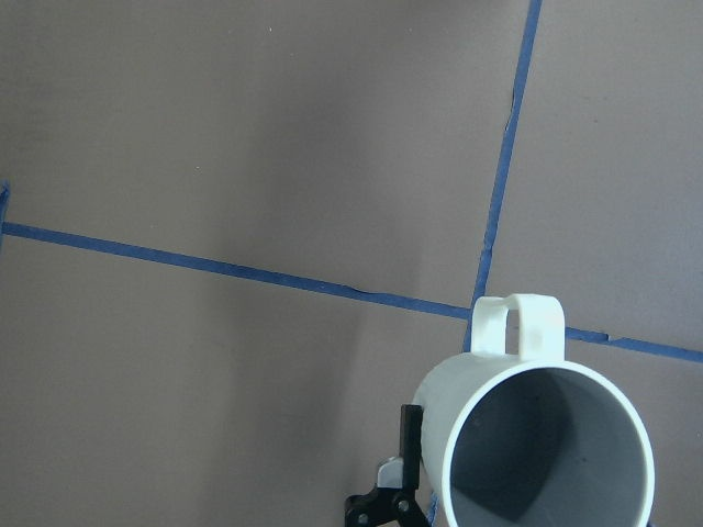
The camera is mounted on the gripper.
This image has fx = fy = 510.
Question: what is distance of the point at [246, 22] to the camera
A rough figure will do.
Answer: In camera coordinates, the point at [246, 22] has a depth of 41 centimeters.

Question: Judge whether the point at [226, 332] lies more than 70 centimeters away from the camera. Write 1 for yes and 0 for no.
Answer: 0

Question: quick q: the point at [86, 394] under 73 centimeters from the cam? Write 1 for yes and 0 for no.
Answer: 1

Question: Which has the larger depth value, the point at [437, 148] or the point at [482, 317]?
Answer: Of the point at [437, 148] and the point at [482, 317], the one with the larger depth is the point at [437, 148].

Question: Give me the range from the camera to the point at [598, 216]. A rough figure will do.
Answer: The picture puts the point at [598, 216] at a depth of 45 centimeters.

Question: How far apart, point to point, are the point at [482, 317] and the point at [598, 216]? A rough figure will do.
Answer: Between the point at [482, 317] and the point at [598, 216], the distance is 27 centimeters.

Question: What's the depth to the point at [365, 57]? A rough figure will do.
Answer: Looking through the camera, the point at [365, 57] is about 42 centimeters away.

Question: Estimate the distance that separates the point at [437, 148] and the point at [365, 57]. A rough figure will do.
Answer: The segment joining the point at [437, 148] and the point at [365, 57] has a length of 10 centimeters.

